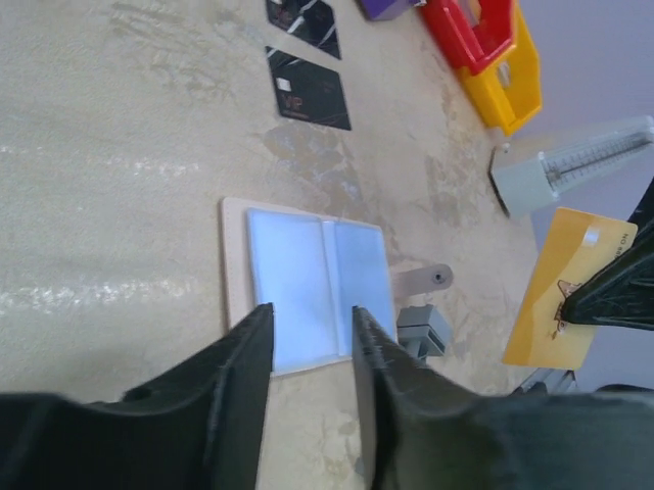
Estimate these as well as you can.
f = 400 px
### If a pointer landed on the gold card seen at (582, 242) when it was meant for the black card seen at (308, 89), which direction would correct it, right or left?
left

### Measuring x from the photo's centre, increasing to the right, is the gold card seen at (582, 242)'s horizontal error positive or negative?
positive

